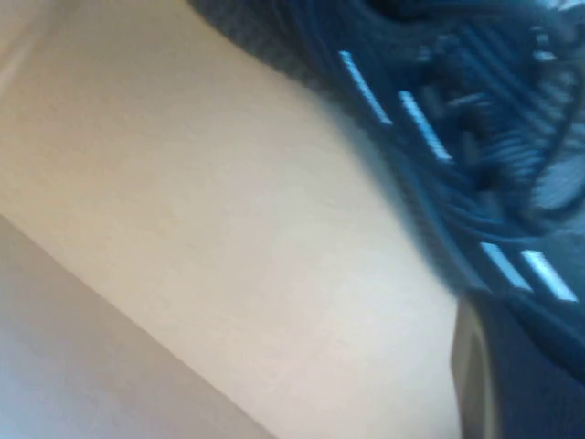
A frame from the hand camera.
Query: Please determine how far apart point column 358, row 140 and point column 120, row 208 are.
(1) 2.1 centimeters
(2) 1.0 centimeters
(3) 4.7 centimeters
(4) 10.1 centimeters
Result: (4) 10.1 centimeters
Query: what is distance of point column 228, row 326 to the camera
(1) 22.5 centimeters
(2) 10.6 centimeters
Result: (1) 22.5 centimeters
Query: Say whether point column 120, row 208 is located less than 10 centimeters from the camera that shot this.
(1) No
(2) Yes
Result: (1) No
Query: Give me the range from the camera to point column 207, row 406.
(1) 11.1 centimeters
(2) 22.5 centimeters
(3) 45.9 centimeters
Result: (2) 22.5 centimeters
